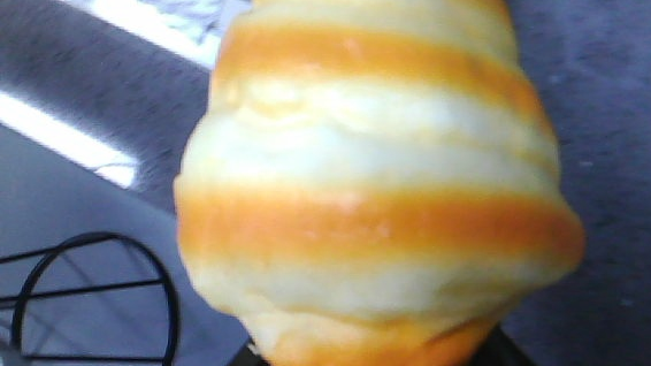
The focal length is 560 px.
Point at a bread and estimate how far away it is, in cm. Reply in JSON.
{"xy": [372, 207], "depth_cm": 7.5}
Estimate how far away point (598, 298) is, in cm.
23.9
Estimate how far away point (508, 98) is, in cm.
8.8
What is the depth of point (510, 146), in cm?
8.5
